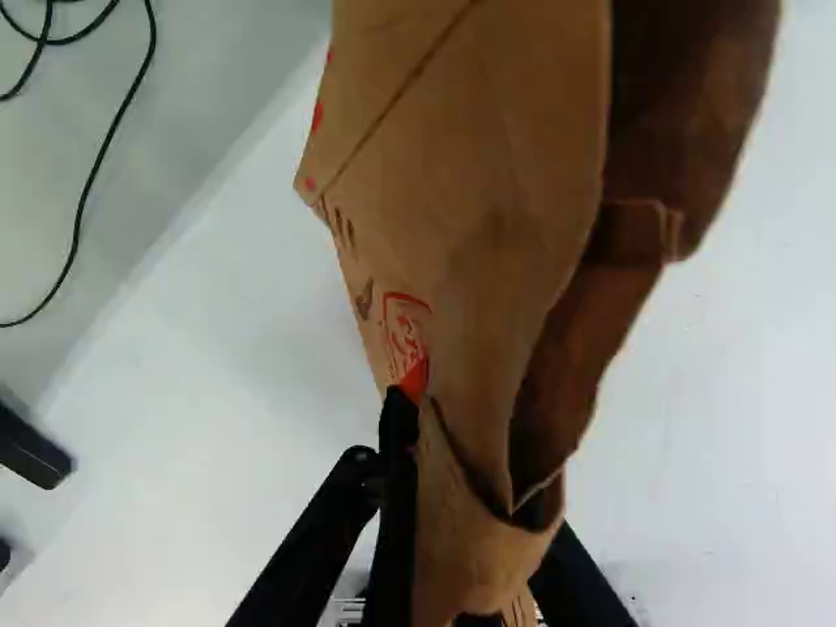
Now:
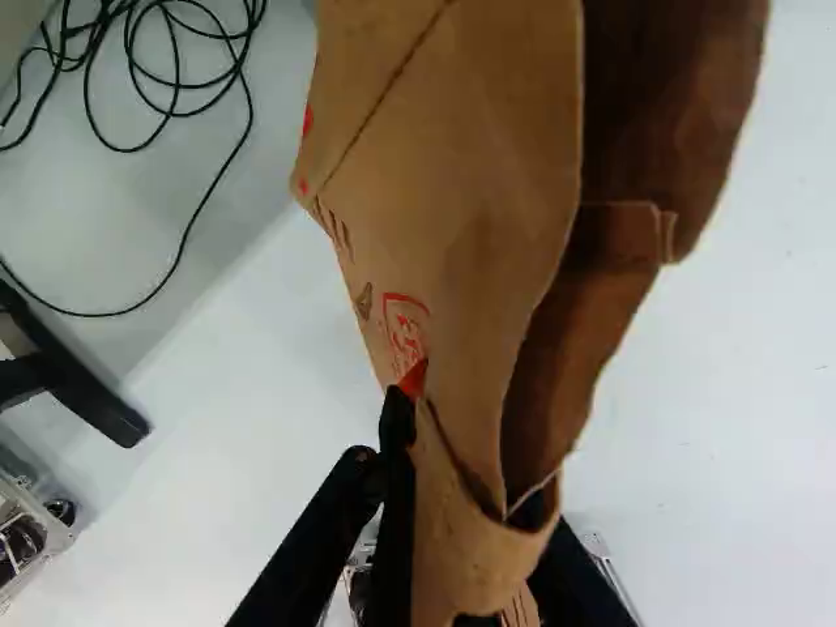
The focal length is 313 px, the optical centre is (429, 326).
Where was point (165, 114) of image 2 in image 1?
[37, 41]
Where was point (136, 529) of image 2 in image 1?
[82, 570]
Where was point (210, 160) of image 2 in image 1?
[102, 103]
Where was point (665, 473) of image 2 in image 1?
[723, 519]
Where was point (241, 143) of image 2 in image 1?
[141, 74]
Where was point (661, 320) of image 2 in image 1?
[745, 333]
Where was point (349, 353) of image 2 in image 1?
[316, 375]
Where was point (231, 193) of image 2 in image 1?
[134, 153]
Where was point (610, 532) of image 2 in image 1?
[647, 583]
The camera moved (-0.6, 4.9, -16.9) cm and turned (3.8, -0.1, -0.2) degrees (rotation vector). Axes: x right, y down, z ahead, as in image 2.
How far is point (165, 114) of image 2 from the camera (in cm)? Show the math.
Match in image 1: (37, 41)
Lens distortion: too large to triangulate
Estimated depth: about 52.8 cm
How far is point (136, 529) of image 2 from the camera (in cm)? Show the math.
Match in image 1: (82, 570)
Lens distortion: too large to triangulate
Estimated depth: about 75.5 cm
